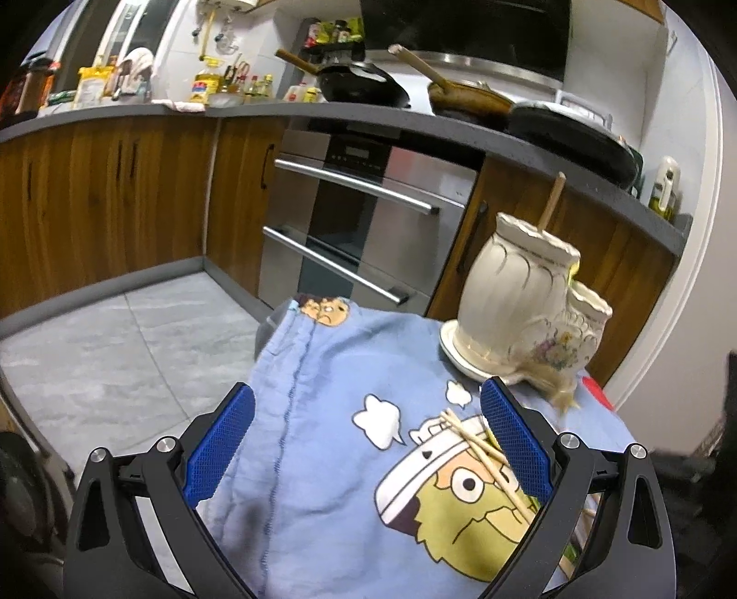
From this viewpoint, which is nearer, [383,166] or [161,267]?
[383,166]

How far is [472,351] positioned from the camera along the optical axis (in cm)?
24.8

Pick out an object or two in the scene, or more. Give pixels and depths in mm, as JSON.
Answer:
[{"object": "steel oven", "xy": [364, 221], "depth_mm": 651}, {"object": "holder", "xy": [521, 295], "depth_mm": 200}]

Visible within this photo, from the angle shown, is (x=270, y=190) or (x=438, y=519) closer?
(x=438, y=519)

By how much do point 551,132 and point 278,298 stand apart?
88.6 cm

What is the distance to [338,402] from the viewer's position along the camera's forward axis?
0.635ft

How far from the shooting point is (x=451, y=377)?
0.25m

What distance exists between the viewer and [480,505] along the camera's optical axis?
5.59 inches

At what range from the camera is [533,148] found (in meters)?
0.38

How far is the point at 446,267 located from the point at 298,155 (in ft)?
1.69

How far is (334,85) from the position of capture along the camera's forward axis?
772mm

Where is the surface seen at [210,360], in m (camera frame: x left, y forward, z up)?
(0.513, 0.806, -0.182)

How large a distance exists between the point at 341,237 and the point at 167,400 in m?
0.67

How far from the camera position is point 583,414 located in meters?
0.24

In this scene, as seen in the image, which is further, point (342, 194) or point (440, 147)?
point (342, 194)

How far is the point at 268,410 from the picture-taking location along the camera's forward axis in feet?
0.55

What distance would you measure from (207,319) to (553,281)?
1088 millimetres

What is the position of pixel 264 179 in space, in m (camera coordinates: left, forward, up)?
(0.336, 0.809, 0.402)
